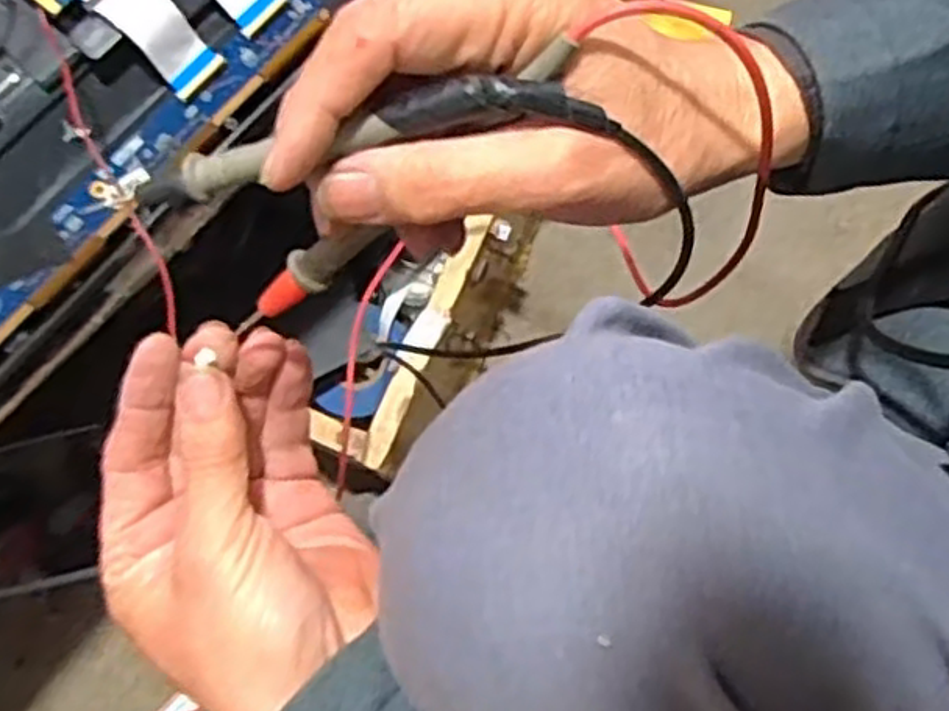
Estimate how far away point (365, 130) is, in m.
0.252
